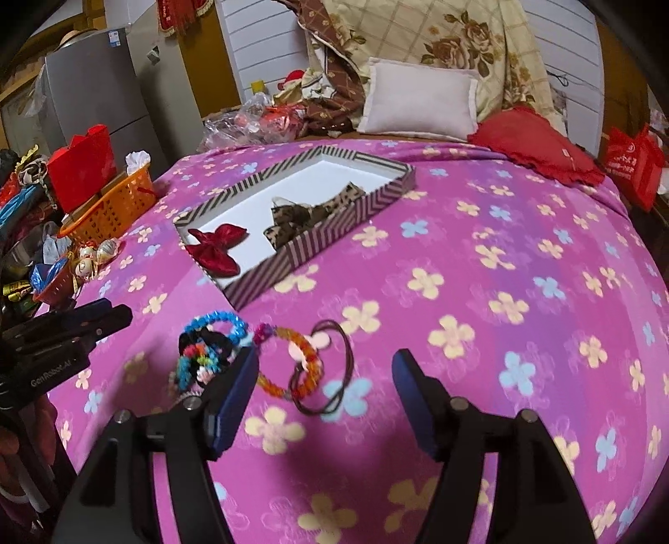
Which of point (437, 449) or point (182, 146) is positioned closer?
point (437, 449)

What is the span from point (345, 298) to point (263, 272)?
85 mm

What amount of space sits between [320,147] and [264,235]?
0.27 m

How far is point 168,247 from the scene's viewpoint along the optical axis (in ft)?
1.26

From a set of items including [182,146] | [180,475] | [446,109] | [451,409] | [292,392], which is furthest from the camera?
[182,146]

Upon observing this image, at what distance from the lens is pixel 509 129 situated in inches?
17.70

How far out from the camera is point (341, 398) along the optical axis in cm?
17.7

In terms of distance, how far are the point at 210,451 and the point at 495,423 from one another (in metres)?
0.09

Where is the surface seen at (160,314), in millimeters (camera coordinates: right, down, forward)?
(-204, 34, 274)

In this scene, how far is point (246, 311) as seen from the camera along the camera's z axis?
252 mm

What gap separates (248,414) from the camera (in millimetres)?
178

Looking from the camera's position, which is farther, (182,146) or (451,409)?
(182,146)

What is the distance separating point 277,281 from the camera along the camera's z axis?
0.27 m

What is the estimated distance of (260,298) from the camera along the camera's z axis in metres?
0.26

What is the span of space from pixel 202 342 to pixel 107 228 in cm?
52.7

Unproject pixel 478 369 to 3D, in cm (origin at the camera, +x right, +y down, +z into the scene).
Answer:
(12.3, 6.6, 16.9)

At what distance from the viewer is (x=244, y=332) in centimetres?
22.9
